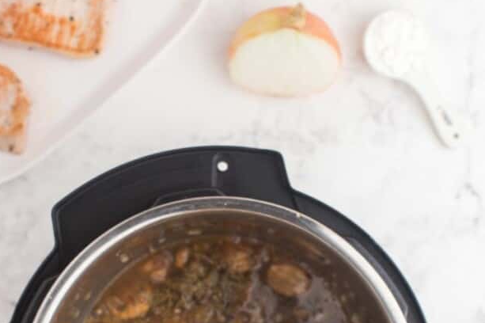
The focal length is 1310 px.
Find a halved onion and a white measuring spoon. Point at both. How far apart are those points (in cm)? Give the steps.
Halved onion: pixel (284, 53), depth ≈ 87.3 cm
White measuring spoon: pixel (411, 67), depth ≈ 90.6 cm
Offset across the image ≈ 8.9 cm
Depth offset = 90.6 − 87.3 = 3.3 cm
Total distance = √(offset across the image² + depth offset²) = √(8.9² + 3.3²) = 9.5 cm
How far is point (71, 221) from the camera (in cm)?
81.5
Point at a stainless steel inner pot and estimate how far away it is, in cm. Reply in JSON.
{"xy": [261, 226], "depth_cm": 83.5}
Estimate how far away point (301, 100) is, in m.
0.91
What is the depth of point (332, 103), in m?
0.91
